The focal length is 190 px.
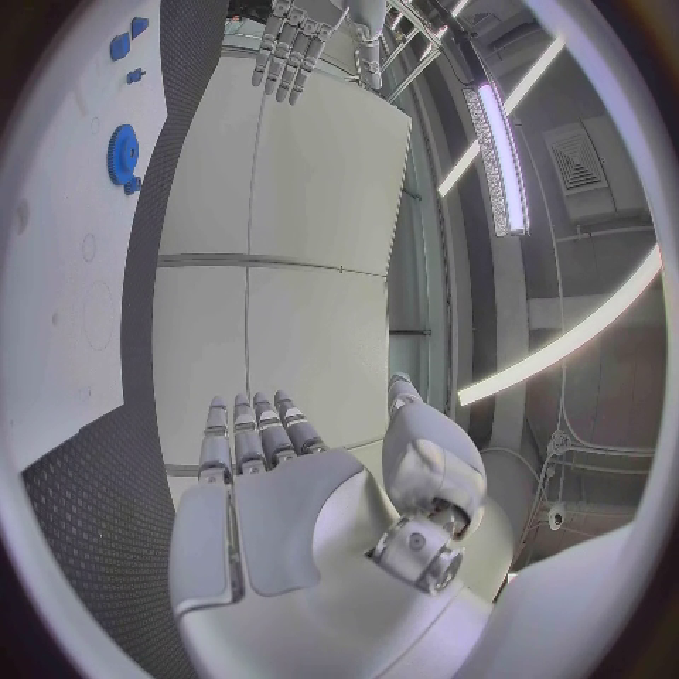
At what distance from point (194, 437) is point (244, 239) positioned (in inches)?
30.41

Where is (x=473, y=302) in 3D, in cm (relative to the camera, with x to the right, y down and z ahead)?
(161.5, -34.2, 184.0)

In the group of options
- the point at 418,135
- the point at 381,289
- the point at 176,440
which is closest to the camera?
the point at 176,440

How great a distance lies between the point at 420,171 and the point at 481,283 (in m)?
1.266

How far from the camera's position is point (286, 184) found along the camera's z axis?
0.808m

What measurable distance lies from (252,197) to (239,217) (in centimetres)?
9.7

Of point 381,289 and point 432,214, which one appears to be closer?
point 381,289

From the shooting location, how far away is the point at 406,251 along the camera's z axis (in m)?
1.970

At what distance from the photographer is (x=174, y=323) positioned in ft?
2.192

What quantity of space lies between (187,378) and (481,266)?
263.6 centimetres

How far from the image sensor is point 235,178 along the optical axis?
0.715 meters

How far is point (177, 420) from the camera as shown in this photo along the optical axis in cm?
65.7

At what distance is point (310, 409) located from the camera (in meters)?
0.922

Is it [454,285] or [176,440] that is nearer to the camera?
[176,440]

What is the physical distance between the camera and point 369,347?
1.070 m

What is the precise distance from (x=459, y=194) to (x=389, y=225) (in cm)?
154.6

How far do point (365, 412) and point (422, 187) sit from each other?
2.144 meters

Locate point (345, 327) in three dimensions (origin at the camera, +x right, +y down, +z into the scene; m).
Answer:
(0.067, -0.048, 1.014)

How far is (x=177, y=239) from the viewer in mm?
667

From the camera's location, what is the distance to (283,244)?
0.878 metres

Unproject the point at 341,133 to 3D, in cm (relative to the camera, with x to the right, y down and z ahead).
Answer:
(4.5, -89.7, 80.9)

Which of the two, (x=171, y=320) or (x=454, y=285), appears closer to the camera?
(x=171, y=320)

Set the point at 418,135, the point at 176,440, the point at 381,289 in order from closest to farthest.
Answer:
the point at 176,440, the point at 381,289, the point at 418,135
